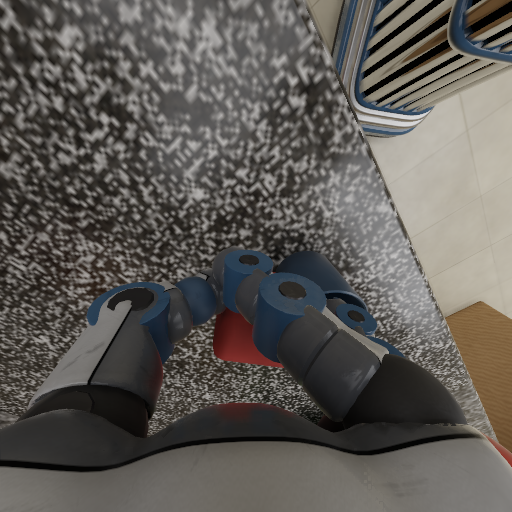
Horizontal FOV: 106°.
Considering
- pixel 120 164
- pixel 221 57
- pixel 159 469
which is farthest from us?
pixel 120 164

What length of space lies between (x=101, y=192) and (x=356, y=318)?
0.921 feet

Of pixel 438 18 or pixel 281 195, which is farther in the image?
pixel 438 18

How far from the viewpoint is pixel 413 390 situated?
0.040 metres

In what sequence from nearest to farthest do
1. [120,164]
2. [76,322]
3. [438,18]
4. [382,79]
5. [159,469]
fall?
[159,469] < [120,164] < [76,322] < [438,18] < [382,79]

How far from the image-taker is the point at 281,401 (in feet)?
1.491

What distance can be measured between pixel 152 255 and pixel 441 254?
1890 millimetres

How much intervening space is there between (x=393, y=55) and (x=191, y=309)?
968mm

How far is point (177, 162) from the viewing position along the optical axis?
0.212 metres

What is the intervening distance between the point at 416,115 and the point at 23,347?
139.8 centimetres

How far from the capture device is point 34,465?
0.027 meters

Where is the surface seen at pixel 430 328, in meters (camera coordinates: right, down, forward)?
(0.328, 0.136, 0.363)

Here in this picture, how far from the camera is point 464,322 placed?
161.1 centimetres

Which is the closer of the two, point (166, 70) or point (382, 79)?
point (166, 70)

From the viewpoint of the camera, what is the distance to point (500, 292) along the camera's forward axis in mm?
1623

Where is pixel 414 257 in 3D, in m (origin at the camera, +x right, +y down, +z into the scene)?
(0.237, 0.002, 0.289)

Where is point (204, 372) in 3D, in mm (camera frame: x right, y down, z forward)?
(-103, 234, 387)

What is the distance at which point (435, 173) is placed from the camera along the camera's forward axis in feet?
3.754

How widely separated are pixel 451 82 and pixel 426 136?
564mm

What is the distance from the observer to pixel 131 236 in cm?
24.8

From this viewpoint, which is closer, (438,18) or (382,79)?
(438,18)

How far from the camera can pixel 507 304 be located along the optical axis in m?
1.695

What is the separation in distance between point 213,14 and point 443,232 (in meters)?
1.768
